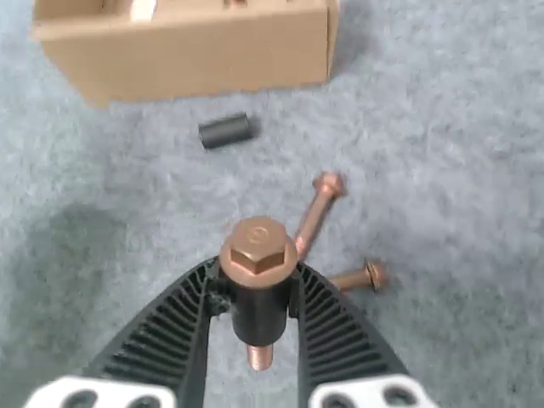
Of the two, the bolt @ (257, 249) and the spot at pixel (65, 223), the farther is the spot at pixel (65, 223).
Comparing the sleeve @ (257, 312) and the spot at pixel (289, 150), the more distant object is the spot at pixel (289, 150).
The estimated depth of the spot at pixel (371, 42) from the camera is 11.5 in.
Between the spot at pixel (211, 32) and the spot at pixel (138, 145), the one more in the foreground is the spot at pixel (211, 32).
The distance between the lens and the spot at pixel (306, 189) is 9.8 in.
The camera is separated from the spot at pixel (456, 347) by 8.1 in.
